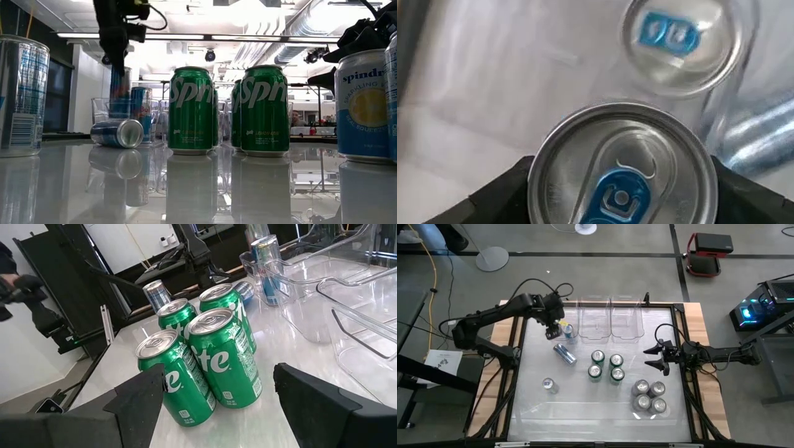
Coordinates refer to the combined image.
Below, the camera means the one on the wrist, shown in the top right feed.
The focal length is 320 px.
Pixel (x=745, y=59) to the blue can near (x=621, y=196), how far in mm?
=> 219
whats closer to the camera pixel (x=456, y=77) or pixel (x=641, y=152)
=> pixel (x=641, y=152)
The blue can near (x=621, y=196) — depth in mm?
=> 87
How far away from the viewer does pixel (x=524, y=71) sit in mm?
=> 285
Pixel (x=524, y=71) from pixel (x=456, y=77), distance in mm?
=> 67
Does pixel (x=713, y=44) sit beyond the 100mm mark from the camera?
=> yep
Say how far pixel (x=641, y=152) is from pixel (x=713, y=44). (Unit: mm)
=> 158
